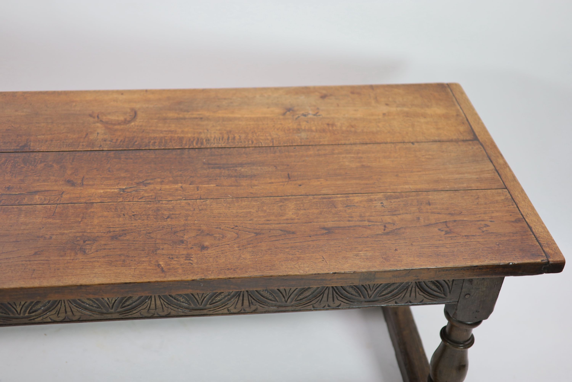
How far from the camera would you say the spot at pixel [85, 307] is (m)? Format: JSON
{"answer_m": 2.04}
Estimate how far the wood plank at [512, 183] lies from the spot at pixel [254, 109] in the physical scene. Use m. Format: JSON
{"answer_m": 0.79}
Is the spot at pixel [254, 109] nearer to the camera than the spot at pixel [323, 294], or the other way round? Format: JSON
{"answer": "spot at pixel [323, 294]"}
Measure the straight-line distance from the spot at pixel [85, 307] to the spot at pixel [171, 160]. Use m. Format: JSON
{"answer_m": 0.47}
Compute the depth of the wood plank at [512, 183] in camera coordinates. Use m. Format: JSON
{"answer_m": 2.19}
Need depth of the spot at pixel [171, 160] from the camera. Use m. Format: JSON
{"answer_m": 2.24}
